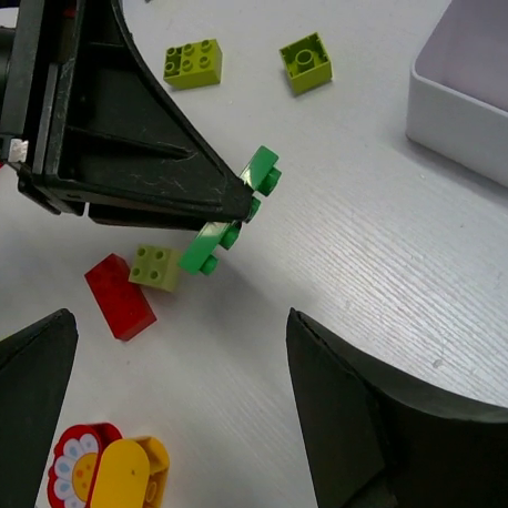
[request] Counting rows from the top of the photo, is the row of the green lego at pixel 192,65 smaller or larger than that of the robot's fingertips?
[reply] Smaller.
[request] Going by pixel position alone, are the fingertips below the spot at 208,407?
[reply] No.
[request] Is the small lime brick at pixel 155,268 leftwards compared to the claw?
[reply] Yes.
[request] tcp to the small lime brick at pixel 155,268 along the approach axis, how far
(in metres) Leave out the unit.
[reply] 0.131
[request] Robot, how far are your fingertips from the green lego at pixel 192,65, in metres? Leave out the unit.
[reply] 0.296
